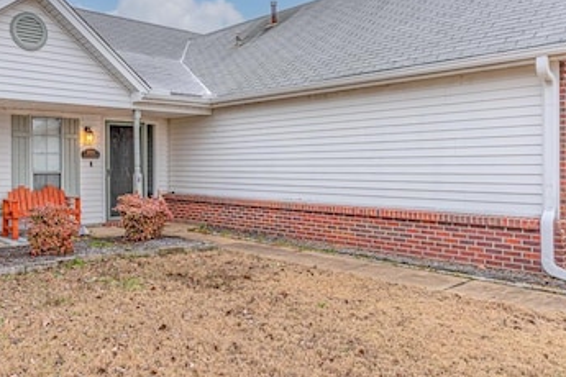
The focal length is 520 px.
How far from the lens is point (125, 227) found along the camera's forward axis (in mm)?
8771

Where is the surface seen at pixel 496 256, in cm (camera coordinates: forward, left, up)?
(729, -274, -87)

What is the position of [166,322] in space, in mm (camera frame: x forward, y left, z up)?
(4680, 1058, -1200)

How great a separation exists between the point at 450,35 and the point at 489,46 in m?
1.04

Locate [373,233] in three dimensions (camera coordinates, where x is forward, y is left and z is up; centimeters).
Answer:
(859, -139, -70)

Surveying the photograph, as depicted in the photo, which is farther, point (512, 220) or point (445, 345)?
point (512, 220)

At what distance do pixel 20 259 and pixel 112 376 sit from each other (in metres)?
4.18

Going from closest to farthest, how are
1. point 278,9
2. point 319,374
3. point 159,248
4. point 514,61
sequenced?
point 319,374, point 514,61, point 159,248, point 278,9

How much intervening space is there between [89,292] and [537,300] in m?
4.77

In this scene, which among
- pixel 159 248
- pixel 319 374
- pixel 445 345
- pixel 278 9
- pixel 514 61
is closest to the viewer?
pixel 319 374

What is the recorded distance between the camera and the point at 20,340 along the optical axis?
4.06 m

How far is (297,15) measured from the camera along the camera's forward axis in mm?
12849

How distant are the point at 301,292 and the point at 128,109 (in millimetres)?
5505

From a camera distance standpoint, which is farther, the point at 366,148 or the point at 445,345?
the point at 366,148

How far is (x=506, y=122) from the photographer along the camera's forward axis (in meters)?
7.15

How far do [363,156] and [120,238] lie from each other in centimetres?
440

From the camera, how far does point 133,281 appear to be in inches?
241

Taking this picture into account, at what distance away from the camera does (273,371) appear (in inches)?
147

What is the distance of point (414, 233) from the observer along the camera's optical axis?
8.11 m

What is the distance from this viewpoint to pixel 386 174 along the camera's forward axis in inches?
333

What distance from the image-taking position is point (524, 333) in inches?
188

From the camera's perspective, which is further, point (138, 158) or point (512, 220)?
point (138, 158)

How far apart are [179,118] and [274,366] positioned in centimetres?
904
